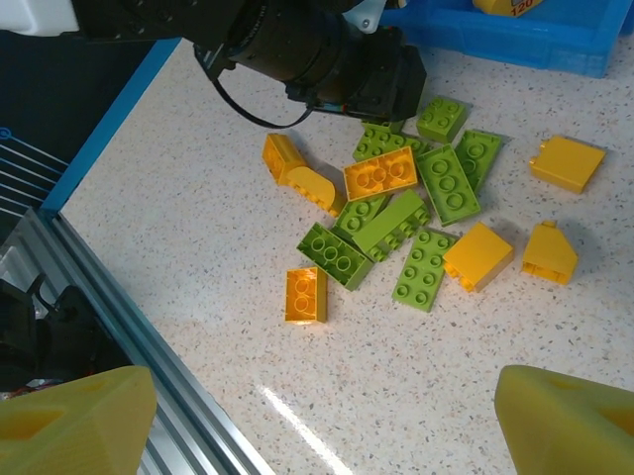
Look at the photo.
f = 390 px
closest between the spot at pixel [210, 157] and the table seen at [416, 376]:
The table seen at [416, 376].
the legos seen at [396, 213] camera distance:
31.7 centimeters.
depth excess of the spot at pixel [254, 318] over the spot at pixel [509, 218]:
7.2 centimeters.
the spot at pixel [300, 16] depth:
22.3 centimeters.
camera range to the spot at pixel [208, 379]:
38.1 centimeters.
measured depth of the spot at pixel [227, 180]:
45.6 centimeters.
